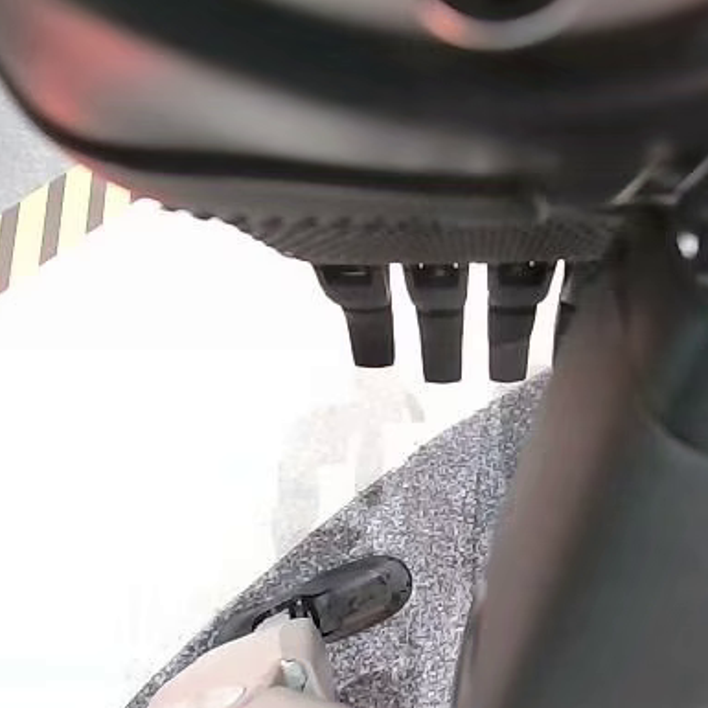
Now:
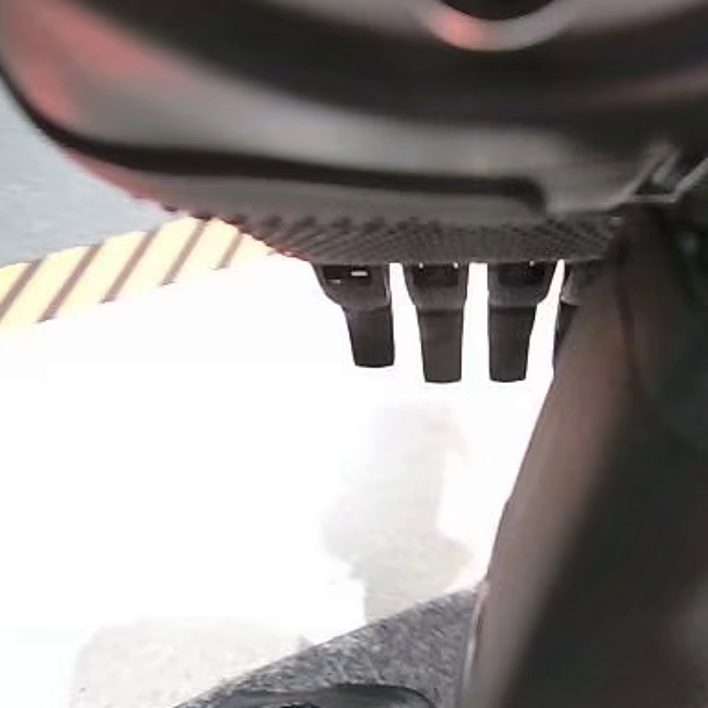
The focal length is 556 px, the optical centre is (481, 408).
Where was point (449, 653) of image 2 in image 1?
[402, 519]
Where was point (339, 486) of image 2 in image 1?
[254, 421]
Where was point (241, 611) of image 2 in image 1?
[209, 552]
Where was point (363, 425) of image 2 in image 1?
[255, 361]
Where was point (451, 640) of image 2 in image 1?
[400, 509]
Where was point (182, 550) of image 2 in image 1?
[133, 523]
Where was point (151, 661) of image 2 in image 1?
[146, 619]
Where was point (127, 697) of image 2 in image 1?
[139, 654]
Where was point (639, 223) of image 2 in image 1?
on the gripper
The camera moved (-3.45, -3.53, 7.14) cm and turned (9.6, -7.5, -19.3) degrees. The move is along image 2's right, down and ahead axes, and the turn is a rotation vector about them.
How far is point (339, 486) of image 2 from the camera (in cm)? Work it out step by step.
In image 1: (254, 421)
Lens distortion: small
Corrected for the turn = (254, 421) rotated by (-9.6, 7.5, 19.3) degrees = (325, 449)
Parallax in y = 449 − 486 = -37 px
Pixels from centre = 449 − 408 = 41 px
Depth = (focal length × move down − pixels from centre × move ahead) ÷ parallax = (556 × (-3.53) − 41 × 7.14) ÷ (-37) = (-1962.68 − 292.74) ÷ (-37) = -2255.42 ÷ (-37) = 61.0 cm
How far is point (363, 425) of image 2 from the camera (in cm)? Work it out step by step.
In image 1: (255, 361)
Lens distortion: small
Corrected for the turn = (255, 361) rotated by (-9.6, 7.5, 19.3) degrees = (348, 396)
Parallax in y = 396 − 425 = -29 px
Pixels from centre = 396 − 408 = -12 px
Depth = (focal length × move down − pixels from centre × move ahead) ÷ parallax = (556 × (-3.53) − (-12) × 7.14) ÷ (-29) = (-1962.68 − (-85.68)) ÷ (-29) = -1877 ÷ (-29) = 64.7 cm
